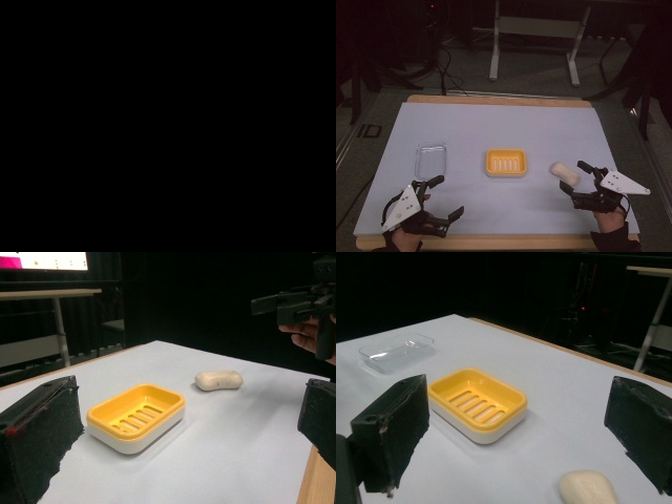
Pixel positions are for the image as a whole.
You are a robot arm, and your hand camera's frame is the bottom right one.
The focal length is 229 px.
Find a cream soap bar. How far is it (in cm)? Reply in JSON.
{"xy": [587, 488], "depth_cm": 20.4}
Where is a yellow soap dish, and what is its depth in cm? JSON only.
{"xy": [478, 402], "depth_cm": 34.2}
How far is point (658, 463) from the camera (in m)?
0.067
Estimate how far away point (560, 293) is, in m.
1.717
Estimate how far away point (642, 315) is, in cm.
162.0
